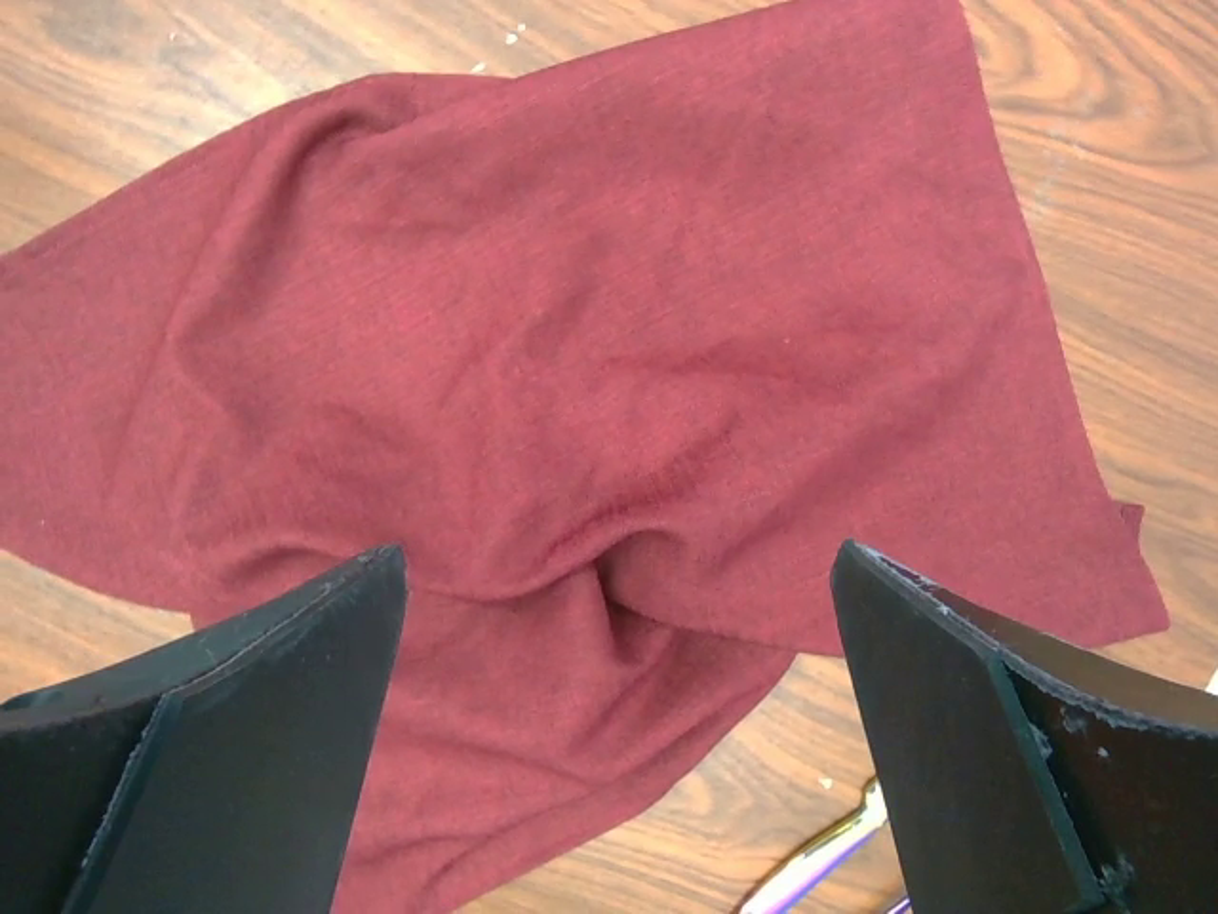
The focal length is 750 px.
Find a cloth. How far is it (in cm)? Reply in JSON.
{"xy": [615, 332], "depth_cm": 34.4}
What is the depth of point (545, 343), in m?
0.343
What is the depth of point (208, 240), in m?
0.333
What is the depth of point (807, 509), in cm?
35.4
